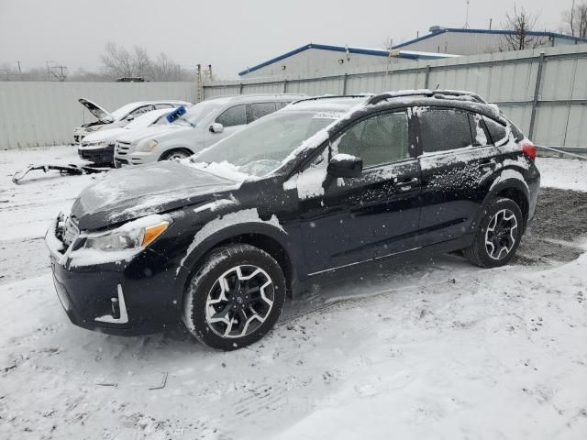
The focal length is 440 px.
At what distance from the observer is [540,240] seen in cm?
508

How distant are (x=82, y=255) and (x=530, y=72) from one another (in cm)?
1062

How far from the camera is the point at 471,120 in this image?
4.07 meters

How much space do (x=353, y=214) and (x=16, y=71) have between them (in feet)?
268

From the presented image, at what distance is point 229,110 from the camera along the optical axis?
27.3ft

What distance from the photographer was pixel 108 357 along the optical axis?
9.66ft

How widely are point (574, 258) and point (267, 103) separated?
19.3ft

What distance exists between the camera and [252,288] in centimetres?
296

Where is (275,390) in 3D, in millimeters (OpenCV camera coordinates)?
(-106, 1017, 2596)

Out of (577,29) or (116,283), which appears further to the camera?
(577,29)

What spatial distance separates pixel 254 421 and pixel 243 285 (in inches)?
34.3

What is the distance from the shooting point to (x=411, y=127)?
3662mm

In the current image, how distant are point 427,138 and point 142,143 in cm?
606

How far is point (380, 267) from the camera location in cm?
357

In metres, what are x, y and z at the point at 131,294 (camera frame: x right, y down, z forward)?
(-0.97, 0.45, 2.62)

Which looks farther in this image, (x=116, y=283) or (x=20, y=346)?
(x=20, y=346)

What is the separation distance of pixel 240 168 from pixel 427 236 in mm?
1688

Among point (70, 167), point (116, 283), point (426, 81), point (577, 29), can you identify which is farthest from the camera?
point (577, 29)

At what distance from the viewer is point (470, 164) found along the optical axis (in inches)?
154

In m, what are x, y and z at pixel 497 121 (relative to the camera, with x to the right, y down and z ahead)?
(1.98, -0.96, 4.23)

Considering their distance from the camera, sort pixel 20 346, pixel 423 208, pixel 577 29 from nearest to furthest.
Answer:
pixel 20 346
pixel 423 208
pixel 577 29

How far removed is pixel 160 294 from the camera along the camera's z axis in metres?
2.68

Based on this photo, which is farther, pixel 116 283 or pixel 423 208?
pixel 423 208
